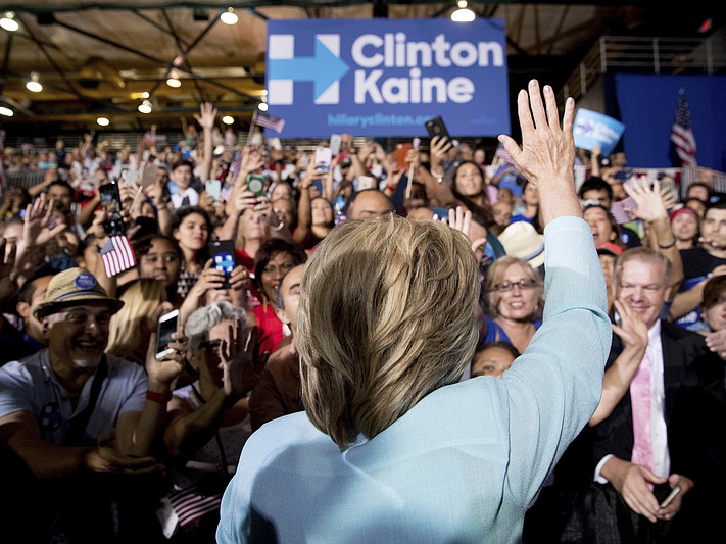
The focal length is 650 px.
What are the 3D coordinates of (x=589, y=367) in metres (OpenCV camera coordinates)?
(0.39, 0.17, 1.13)

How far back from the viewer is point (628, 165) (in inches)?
502

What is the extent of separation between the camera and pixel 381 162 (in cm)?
960

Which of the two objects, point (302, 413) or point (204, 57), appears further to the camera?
point (204, 57)

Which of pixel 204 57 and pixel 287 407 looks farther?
pixel 204 57

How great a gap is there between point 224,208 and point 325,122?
4.72 ft

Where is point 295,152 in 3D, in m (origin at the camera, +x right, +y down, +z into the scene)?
(-1.30, -2.31, 12.65)

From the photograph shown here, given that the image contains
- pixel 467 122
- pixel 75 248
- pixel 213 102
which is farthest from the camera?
pixel 213 102

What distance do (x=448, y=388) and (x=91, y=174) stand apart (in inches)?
496

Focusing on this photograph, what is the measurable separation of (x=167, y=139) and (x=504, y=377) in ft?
81.4

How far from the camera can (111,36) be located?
58.9 ft

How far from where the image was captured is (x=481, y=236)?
3680 millimetres

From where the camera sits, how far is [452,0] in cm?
855

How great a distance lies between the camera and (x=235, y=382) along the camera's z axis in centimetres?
255

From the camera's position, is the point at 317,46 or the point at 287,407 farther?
the point at 317,46

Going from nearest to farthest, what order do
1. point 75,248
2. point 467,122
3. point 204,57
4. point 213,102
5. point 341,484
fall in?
point 341,484 < point 75,248 < point 467,122 < point 204,57 < point 213,102

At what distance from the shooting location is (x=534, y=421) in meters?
1.06

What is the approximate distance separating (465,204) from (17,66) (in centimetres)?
2090

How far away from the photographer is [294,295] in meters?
3.17

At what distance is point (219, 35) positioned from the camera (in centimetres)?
1826

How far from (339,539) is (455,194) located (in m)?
4.09

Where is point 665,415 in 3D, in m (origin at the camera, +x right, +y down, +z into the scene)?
(1.34, 0.64, 2.86)

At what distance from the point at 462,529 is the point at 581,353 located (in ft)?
1.18
